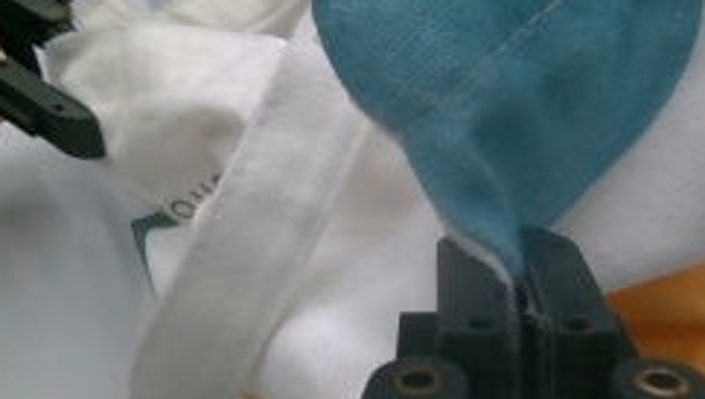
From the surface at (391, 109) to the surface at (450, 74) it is 9 mm.
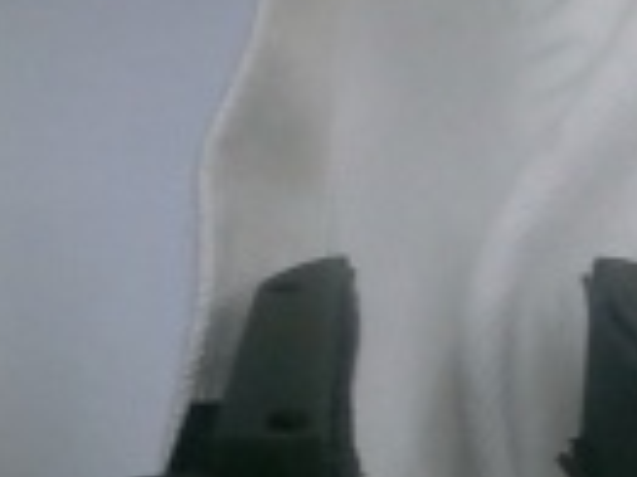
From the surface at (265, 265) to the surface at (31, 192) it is 74 mm.
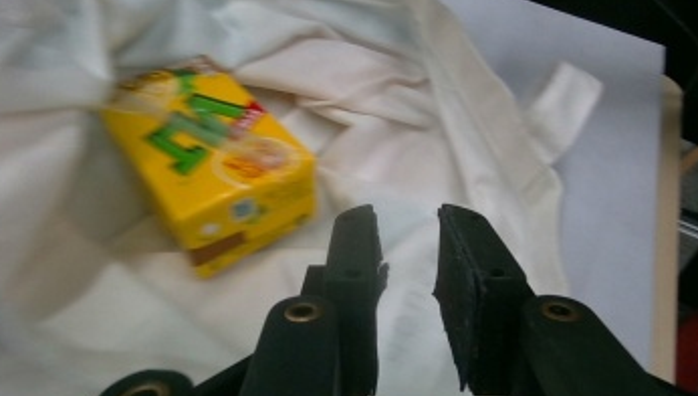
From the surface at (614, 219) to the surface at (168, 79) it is 265 mm.
